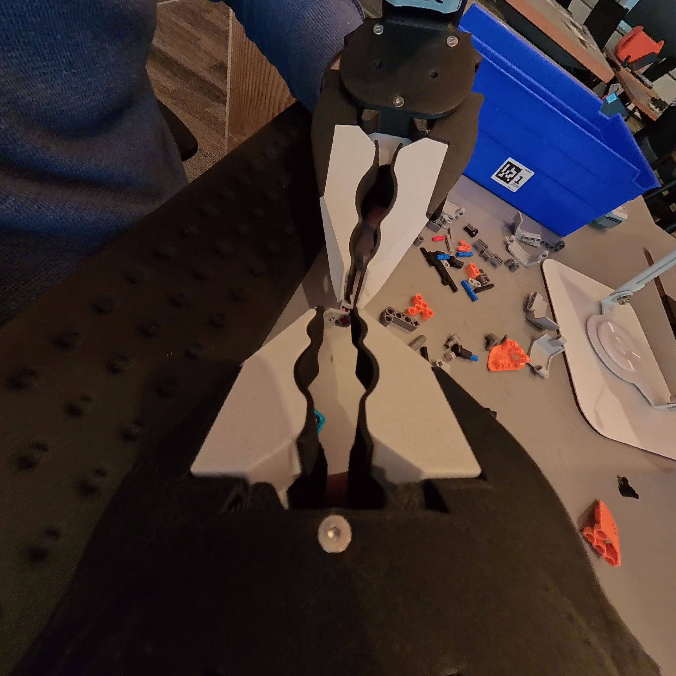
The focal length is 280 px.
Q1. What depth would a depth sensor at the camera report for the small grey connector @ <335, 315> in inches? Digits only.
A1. 6.4

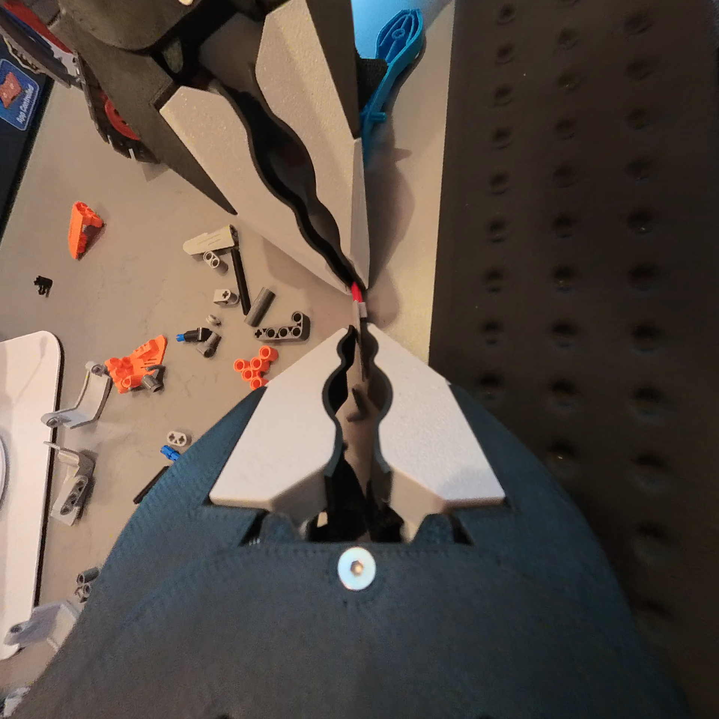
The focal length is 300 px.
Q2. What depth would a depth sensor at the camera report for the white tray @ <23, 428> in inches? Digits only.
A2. 9.1

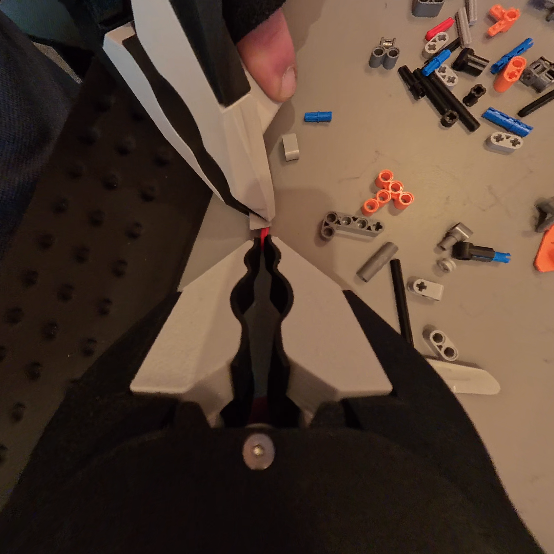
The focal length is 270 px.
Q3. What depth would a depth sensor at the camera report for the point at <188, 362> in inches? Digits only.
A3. 2.7

